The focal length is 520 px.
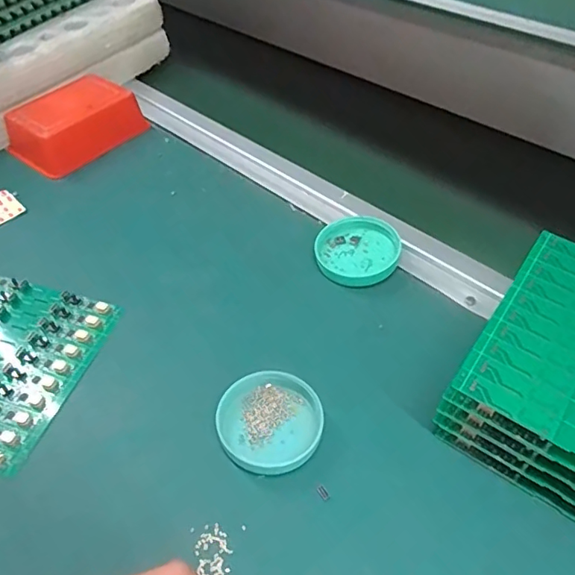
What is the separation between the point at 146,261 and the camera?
1.431 ft

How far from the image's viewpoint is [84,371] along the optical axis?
36.2 centimetres

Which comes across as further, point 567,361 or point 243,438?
point 243,438

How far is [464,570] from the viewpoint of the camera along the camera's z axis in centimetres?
27.4

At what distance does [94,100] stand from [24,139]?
8.4cm

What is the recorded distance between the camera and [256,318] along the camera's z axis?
39.2 cm

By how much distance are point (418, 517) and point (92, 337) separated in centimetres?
24.9

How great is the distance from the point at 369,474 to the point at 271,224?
23.5cm

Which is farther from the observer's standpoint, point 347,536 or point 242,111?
point 242,111

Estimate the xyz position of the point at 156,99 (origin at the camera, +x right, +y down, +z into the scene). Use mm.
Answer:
(-152, -217, 604)

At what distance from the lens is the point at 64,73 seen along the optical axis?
57.6cm

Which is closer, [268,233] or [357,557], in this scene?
[357,557]

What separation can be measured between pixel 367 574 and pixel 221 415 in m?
0.122

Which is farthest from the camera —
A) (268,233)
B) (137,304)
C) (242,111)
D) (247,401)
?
(242,111)

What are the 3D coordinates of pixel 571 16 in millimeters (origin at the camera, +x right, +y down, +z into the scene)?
(549, -525, 1044)

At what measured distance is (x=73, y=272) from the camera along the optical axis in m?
0.448

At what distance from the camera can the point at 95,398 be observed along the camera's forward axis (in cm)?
34.8

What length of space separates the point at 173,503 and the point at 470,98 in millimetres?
472

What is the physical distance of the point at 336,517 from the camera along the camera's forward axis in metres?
0.293

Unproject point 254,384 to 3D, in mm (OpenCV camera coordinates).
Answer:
(-21, 63, 339)

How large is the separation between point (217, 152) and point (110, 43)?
7.90 inches

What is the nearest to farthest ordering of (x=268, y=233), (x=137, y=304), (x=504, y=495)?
(x=504, y=495) → (x=137, y=304) → (x=268, y=233)

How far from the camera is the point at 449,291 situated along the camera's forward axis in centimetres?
40.8
